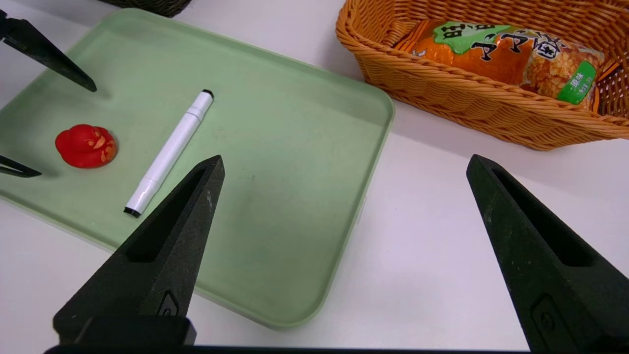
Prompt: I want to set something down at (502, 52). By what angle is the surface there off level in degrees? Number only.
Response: 61

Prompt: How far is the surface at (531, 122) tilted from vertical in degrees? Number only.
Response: 25

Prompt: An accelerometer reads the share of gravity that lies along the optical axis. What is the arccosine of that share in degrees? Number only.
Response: 27

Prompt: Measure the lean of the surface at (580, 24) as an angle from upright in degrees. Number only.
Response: 18

